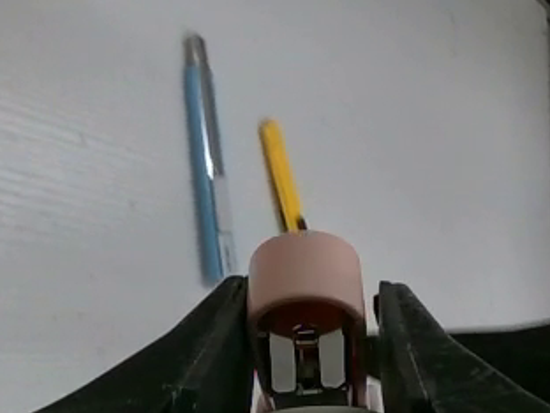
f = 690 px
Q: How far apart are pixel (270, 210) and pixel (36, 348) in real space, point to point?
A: 6.7 in.
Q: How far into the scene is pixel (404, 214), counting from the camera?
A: 21.9 in.
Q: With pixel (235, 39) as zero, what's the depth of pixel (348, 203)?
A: 2.8 in.
